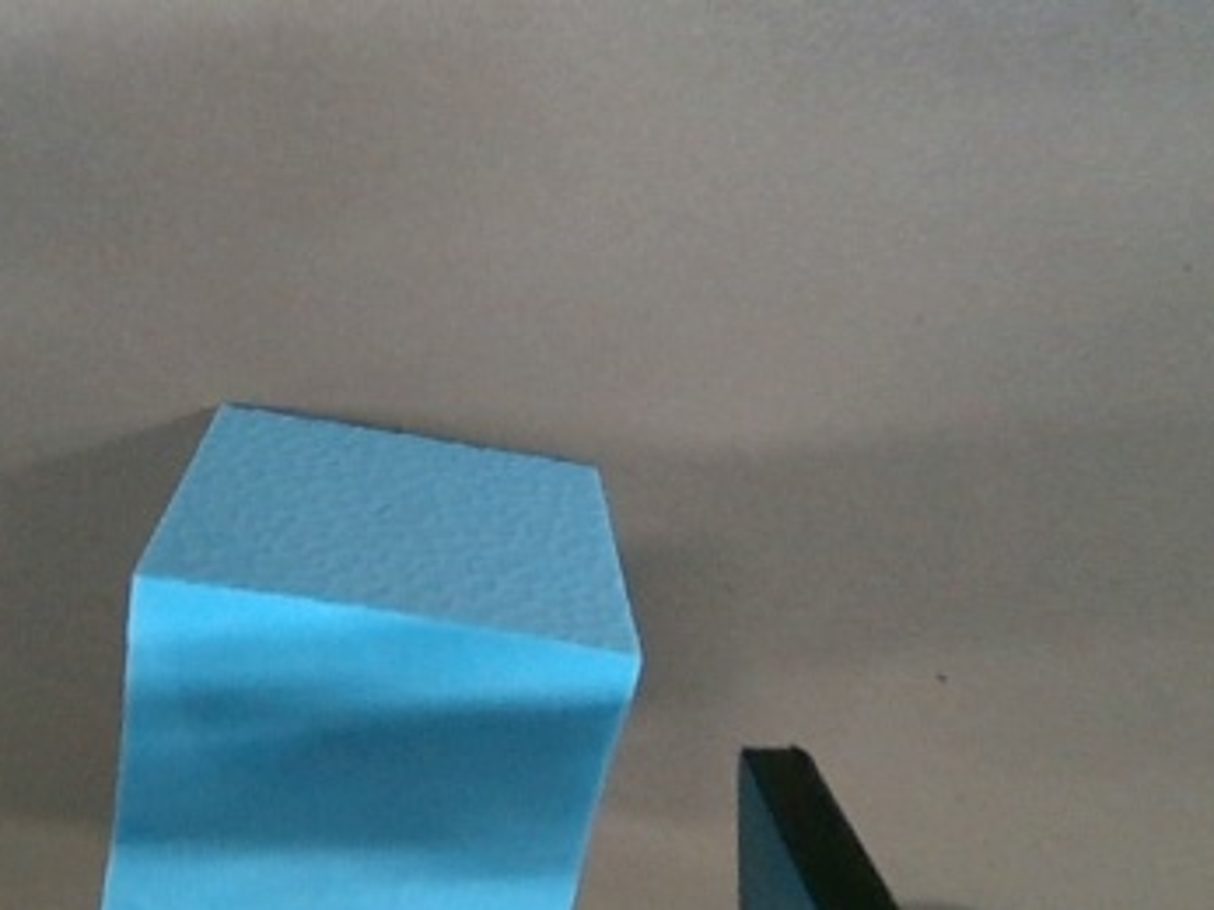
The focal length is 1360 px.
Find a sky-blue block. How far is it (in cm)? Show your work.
Position in the image: (379, 628)
Edges: (128, 701), (605, 779)
Apparent size = √((605 − 128)² + (779 − 701)²) = 483 px
Real size ≈ 5.6 cm
Depth = focal length × real size ÷ apparent size = 1360 × 5.6 ÷ 483 = 15.8 cm
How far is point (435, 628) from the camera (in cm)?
15.2
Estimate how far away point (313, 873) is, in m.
0.16
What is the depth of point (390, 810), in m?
0.16
